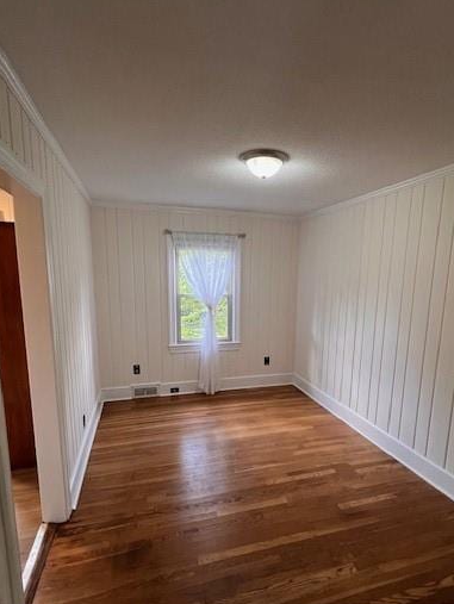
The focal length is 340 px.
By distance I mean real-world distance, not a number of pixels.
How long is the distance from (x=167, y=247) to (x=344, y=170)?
229 cm

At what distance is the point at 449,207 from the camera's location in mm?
2432

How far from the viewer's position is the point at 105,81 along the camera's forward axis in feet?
5.14

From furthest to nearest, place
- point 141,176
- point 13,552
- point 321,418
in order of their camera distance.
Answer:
1. point 321,418
2. point 141,176
3. point 13,552

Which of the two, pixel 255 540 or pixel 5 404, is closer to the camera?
pixel 255 540

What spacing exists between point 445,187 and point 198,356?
10.5ft

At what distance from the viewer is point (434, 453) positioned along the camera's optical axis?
97.1 inches

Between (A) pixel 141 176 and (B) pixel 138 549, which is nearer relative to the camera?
(B) pixel 138 549

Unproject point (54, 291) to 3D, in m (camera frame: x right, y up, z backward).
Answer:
(-1.03, 0.05, -2.09)

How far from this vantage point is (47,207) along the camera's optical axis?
80.3 inches

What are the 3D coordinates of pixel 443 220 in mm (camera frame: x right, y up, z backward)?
(1600, 587, -2468)

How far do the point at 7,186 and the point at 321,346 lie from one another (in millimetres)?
3433

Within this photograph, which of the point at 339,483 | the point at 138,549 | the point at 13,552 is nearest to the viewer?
the point at 13,552

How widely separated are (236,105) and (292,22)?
57 centimetres

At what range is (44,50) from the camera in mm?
1382

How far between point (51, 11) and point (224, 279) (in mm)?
3264

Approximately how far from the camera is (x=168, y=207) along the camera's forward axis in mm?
4149

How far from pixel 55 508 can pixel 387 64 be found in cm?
286

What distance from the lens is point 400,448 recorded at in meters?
2.77

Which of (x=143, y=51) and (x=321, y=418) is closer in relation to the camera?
(x=143, y=51)

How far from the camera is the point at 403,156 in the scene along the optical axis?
2.29 m

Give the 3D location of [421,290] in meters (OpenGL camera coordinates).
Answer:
(1.55, 0.09, -2.64)

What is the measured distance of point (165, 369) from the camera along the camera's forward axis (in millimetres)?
4348
